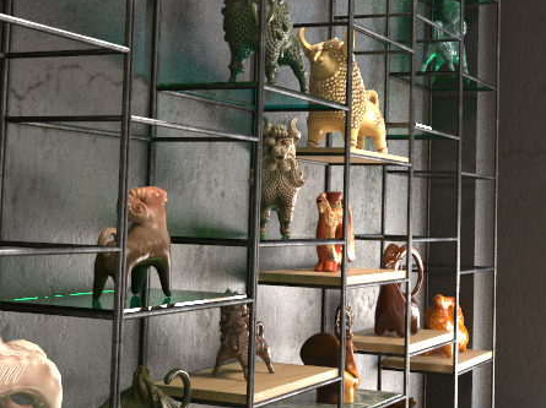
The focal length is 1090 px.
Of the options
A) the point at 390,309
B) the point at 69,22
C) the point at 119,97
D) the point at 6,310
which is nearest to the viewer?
the point at 6,310

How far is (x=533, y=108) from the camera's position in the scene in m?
4.34

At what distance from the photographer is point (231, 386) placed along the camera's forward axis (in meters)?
2.40

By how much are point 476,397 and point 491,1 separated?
4.97 feet

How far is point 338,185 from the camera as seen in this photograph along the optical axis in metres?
3.38

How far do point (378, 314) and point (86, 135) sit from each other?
1.47 m

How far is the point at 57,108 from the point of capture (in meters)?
2.10

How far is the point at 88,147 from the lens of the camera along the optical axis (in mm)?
2200

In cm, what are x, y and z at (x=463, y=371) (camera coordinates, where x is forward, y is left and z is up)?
(370, -64, -57)

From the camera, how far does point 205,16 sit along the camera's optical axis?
261 cm

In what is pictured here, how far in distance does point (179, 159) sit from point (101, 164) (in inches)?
12.3

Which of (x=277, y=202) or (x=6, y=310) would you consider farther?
(x=277, y=202)

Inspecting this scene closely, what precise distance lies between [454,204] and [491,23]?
0.76 metres

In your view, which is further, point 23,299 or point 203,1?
point 203,1

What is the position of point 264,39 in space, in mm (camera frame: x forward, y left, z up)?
(2293, 18, 350)

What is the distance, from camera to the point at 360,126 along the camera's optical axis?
306 cm

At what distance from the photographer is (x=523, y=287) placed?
4.35m

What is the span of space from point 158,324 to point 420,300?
1.86 meters

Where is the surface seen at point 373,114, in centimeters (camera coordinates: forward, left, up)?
(306, -29, 25)

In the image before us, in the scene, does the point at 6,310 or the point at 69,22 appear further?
the point at 69,22

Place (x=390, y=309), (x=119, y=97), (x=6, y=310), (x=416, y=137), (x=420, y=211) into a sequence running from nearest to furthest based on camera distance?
1. (x=6, y=310)
2. (x=119, y=97)
3. (x=390, y=309)
4. (x=416, y=137)
5. (x=420, y=211)

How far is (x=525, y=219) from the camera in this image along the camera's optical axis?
435cm

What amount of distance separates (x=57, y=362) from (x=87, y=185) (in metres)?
0.35
